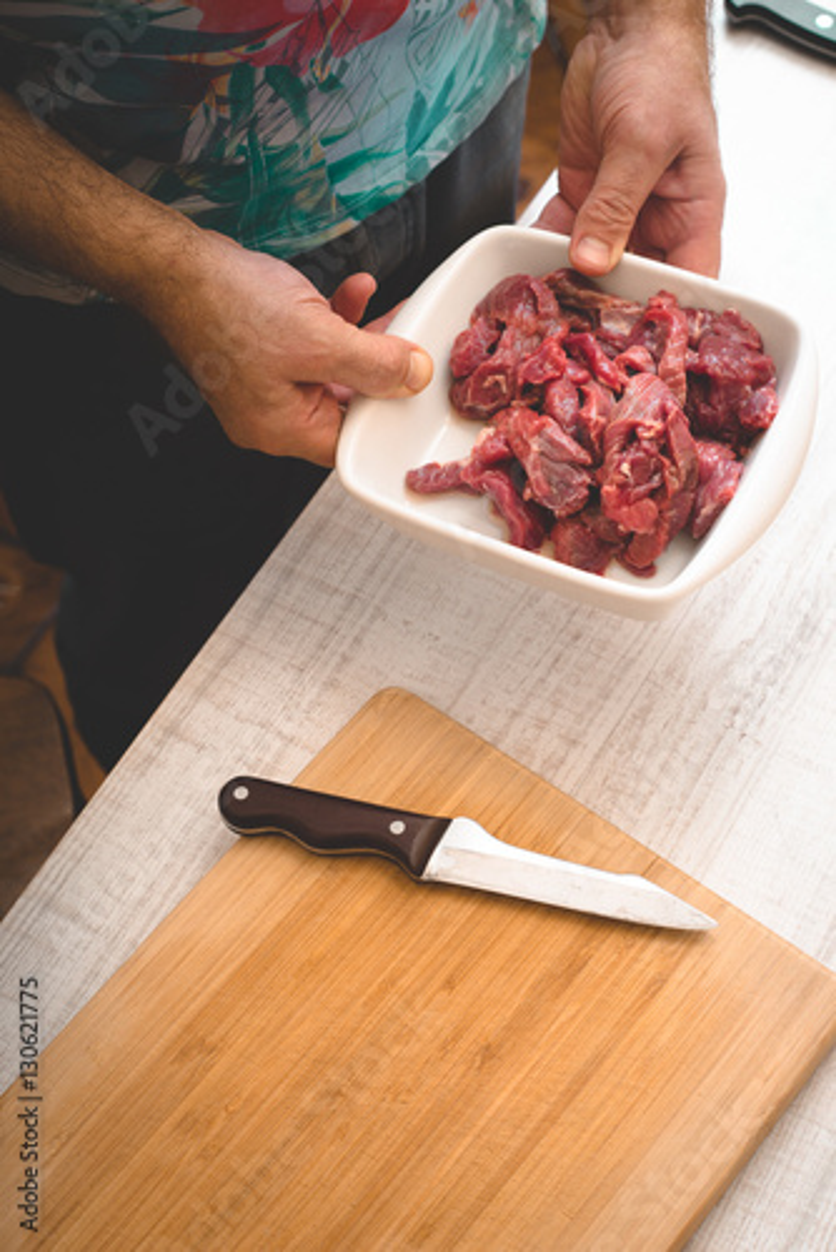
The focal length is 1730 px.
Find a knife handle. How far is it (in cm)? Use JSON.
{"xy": [331, 822], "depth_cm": 77.7}
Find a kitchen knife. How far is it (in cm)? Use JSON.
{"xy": [449, 855], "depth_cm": 77.0}
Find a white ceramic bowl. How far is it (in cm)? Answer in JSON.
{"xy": [454, 436], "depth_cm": 87.6}
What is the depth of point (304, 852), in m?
0.790
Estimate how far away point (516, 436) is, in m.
0.826
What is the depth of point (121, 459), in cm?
99.4
